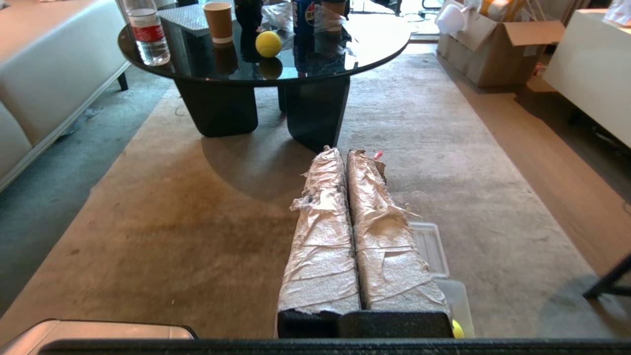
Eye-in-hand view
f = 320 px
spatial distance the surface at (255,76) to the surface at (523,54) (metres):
1.52
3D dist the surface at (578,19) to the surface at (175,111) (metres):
1.82
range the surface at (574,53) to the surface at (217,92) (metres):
1.50
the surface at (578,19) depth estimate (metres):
1.32
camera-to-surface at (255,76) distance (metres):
0.77
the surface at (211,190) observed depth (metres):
1.10
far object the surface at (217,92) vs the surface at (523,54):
surface at (523,54)
